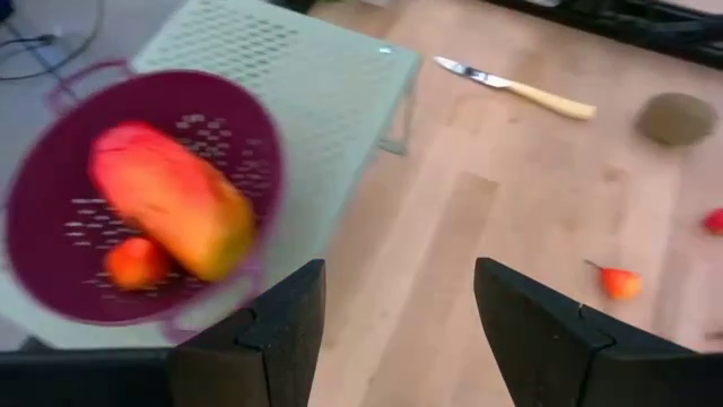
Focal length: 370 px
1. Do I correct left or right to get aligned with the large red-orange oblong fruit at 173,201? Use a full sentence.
With the gripper as reference, the large red-orange oblong fruit at 173,201 sits to the left.
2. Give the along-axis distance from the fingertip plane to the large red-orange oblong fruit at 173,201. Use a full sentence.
Depth-wise, along the approach, the large red-orange oblong fruit at 173,201 lies in front of the fingers by 86 millimeters.
